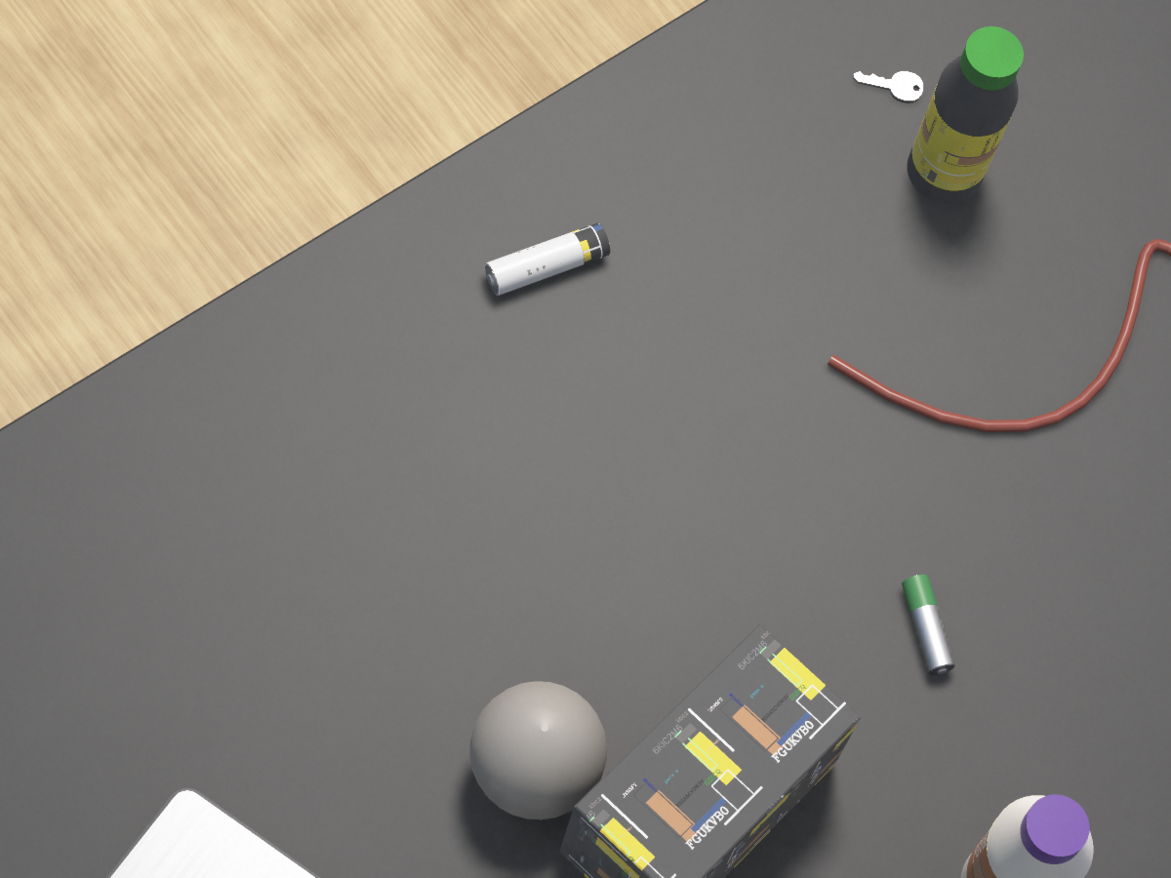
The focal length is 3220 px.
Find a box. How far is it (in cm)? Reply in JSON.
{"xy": [713, 771], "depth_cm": 152.3}
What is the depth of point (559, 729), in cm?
153.3
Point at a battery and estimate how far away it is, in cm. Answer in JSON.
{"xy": [928, 624], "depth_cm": 163.0}
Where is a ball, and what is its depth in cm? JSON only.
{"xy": [538, 749], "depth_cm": 152.8}
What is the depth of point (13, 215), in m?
2.420
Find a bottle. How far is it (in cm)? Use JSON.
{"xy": [966, 117], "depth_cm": 166.6}
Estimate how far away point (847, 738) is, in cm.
156.6
